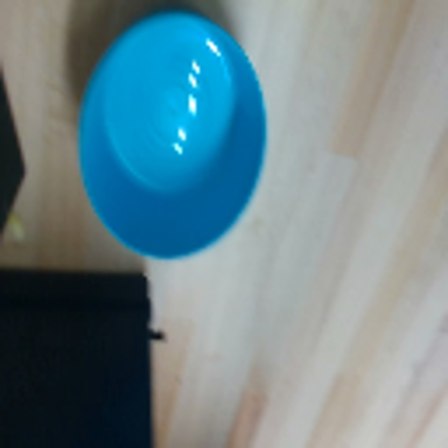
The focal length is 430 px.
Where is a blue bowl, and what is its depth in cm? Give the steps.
Location: (173, 124)
Opposite edges: (82, 134), (264, 134)
Span in the image = 264 − 82 = 182 px
Physical span ≈ 12.0 cm
Depth = focal length × physical span ÷ span in the image = 430 × 12.0 ÷ 182 = 28.4 cm
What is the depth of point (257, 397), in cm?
46.2
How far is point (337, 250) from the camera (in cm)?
39.0
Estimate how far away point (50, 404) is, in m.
0.276
